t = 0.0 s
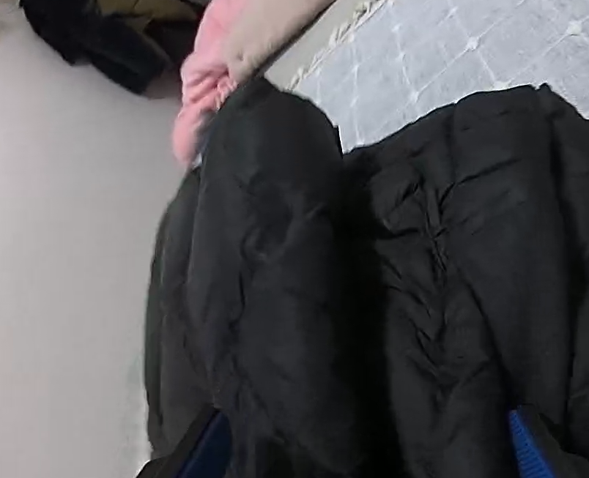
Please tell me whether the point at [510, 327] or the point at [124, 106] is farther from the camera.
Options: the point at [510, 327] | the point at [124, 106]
the point at [124, 106]
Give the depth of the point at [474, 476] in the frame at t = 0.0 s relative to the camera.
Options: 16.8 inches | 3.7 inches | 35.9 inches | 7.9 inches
3.7 inches
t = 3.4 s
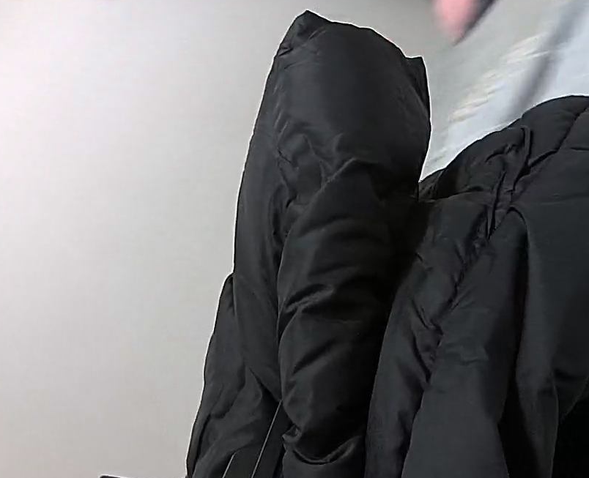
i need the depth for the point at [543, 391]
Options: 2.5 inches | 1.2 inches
2.5 inches
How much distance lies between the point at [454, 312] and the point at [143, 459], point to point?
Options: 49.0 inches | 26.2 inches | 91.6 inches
49.0 inches
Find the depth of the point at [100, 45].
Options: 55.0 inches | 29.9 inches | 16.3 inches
55.0 inches
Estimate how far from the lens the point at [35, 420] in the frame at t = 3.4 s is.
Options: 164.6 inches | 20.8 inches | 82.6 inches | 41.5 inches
41.5 inches
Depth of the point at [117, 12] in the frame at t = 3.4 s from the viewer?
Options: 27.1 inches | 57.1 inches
57.1 inches
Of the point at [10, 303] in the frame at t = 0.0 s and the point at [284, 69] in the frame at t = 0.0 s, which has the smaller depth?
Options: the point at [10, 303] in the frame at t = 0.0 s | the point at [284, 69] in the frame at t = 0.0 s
the point at [284, 69] in the frame at t = 0.0 s
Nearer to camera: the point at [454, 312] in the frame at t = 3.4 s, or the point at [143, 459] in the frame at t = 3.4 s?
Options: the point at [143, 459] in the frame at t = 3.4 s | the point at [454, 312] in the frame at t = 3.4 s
the point at [454, 312] in the frame at t = 3.4 s
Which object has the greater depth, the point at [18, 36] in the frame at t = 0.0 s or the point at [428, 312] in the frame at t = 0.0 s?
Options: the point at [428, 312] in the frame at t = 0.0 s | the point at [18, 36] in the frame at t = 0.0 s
the point at [18, 36] in the frame at t = 0.0 s
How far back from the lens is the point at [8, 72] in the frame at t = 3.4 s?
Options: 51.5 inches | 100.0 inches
51.5 inches
